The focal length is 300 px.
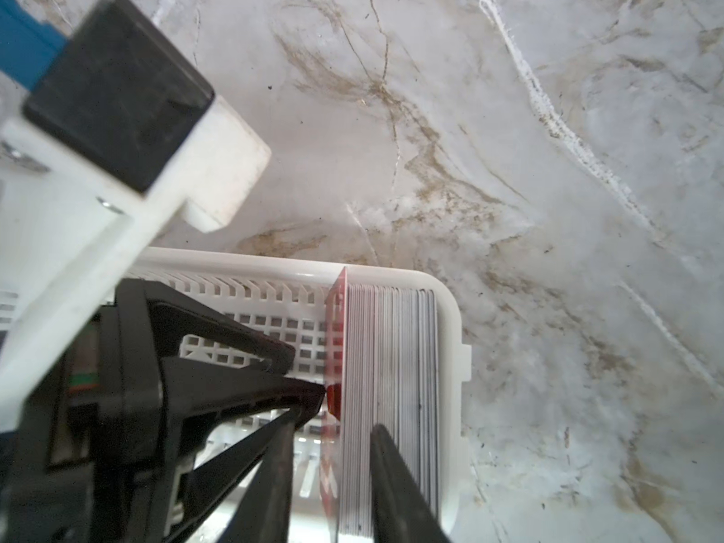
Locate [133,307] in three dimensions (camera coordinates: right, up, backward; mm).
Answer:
(-81, -12, -100)

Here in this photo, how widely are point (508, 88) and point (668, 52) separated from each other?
3.89 inches

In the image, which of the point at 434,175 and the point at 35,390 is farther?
the point at 434,175

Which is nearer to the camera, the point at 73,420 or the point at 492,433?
the point at 73,420

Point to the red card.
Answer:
[339, 329]

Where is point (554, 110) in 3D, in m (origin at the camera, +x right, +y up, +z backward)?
(0.119, 0.094, -0.203)

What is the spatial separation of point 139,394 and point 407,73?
0.727 ft

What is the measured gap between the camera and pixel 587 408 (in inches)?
6.78

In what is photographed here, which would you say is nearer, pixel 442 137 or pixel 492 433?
pixel 492 433

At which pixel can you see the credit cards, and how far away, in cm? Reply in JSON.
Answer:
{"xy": [393, 352], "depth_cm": 12.0}

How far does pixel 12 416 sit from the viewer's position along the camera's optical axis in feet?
0.206

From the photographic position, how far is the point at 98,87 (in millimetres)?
57

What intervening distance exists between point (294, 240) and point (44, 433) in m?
0.139

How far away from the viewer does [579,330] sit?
179 mm

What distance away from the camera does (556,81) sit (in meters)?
0.207

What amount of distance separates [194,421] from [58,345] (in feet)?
0.126

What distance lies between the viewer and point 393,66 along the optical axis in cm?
20.8

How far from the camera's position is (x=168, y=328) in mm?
117

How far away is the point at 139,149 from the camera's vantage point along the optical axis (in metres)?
0.063
